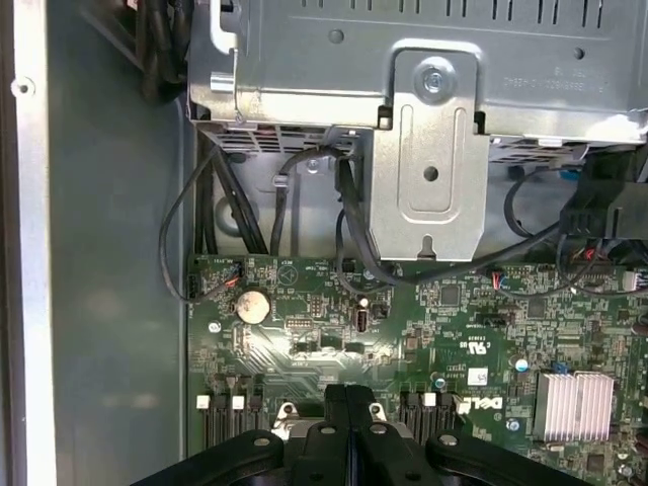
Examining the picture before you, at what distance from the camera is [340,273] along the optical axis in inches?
9.76

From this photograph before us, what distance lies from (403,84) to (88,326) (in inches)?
5.69

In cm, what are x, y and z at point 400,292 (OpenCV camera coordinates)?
(4.9, 2.7, 25.4)

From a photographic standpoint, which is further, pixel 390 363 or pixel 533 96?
pixel 390 363

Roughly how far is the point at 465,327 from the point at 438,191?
127 millimetres

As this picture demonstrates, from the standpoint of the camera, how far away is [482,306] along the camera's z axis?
25.8 centimetres

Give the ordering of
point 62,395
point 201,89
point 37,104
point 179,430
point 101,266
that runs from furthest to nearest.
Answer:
point 179,430, point 201,89, point 101,266, point 62,395, point 37,104

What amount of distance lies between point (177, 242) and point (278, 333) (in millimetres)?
82

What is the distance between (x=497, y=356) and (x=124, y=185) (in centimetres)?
23.9

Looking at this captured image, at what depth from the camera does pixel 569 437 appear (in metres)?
0.261

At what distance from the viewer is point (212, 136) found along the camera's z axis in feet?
0.640

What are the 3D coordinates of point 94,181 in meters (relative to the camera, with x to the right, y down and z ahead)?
(-0.074, -0.022, 0.130)

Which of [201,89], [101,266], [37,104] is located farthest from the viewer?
[201,89]

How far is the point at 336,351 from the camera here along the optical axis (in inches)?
10.02

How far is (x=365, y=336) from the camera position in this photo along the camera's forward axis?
25.5cm

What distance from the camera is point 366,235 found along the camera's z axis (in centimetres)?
17.4

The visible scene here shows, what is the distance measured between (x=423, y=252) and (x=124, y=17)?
146 mm

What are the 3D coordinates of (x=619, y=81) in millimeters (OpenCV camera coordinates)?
(125, -70, 166)

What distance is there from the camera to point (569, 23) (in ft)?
0.533

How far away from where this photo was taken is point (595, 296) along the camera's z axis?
261 mm

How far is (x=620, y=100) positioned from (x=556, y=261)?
110 mm

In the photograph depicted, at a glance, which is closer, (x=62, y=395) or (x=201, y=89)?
(x=62, y=395)

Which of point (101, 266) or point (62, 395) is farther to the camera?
point (101, 266)
